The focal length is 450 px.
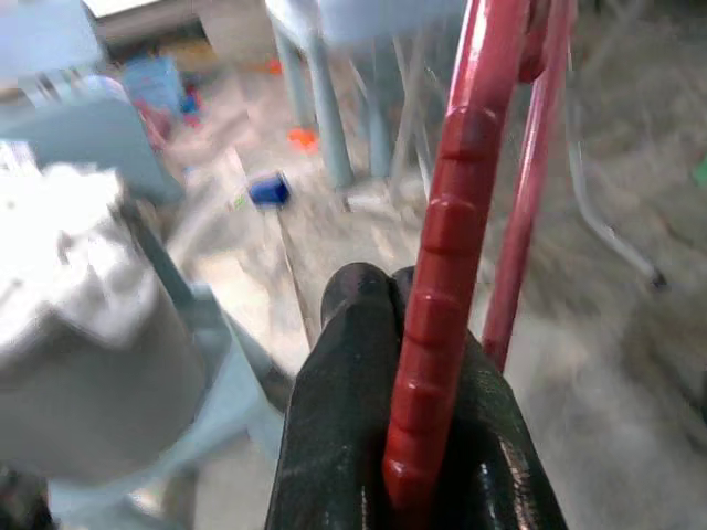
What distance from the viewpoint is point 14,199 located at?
1.475ft

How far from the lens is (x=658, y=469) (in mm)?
784

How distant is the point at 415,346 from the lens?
0.179 feet

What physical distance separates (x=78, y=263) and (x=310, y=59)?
930 millimetres

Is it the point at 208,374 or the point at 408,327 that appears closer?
the point at 408,327

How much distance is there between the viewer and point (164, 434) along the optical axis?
577 millimetres

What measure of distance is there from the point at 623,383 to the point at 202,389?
77.4cm

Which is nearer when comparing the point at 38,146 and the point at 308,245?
the point at 38,146

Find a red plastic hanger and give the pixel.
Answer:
(456,209)

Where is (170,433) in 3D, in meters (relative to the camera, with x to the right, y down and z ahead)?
(-0.244, 0.222, 0.588)

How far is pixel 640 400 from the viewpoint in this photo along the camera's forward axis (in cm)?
83.7

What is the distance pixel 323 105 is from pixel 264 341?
0.649 meters

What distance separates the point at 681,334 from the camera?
0.898 meters

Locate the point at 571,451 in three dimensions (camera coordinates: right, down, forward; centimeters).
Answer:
(39.6, 33.9, 80.8)

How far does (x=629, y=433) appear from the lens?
2.667 ft

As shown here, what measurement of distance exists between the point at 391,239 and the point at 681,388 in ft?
2.325

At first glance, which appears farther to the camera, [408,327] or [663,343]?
[663,343]

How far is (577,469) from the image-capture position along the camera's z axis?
0.793 m
